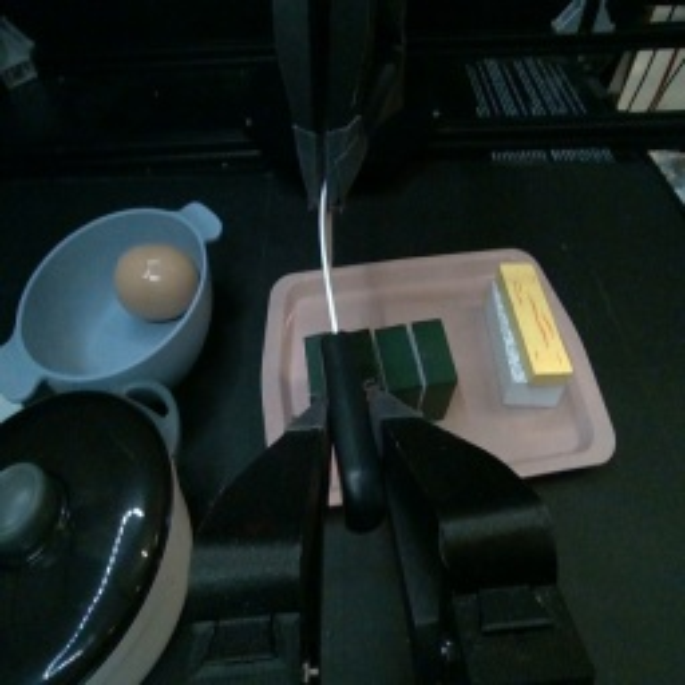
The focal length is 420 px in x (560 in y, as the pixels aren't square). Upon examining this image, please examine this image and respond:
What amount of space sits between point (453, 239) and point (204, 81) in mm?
303

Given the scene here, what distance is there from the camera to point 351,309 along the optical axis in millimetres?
298

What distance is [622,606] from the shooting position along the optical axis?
21.4cm

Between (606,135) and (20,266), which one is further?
(606,135)

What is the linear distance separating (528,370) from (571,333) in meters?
0.06

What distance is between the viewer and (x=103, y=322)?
28.6 cm

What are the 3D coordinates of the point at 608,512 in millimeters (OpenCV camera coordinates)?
(150, 71, 235)

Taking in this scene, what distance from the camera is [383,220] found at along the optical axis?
34.1 cm

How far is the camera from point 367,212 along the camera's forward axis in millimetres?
345

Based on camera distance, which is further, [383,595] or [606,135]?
[606,135]

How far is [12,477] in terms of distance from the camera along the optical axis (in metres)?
0.16

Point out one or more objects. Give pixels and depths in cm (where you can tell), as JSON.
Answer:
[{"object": "sushi roll", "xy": [410, 362]}, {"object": "pink tray", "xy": [482, 426], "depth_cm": 25.8}, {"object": "light blue bowl", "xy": [68, 335], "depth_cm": 26.8}, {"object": "egg", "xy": [153, 271], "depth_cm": 26.6}, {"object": "thin white blade", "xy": [327, 247]}, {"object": "black-lidded pot", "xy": [68, 549], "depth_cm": 16.2}]

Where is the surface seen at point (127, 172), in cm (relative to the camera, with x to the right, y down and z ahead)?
(-19.2, -11.5, 36.8)

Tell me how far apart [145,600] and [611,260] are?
35.1 centimetres

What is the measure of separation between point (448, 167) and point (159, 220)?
243 mm

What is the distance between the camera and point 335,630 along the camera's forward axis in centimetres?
20.9

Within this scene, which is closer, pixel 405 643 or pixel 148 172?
pixel 405 643

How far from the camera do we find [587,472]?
0.25 meters
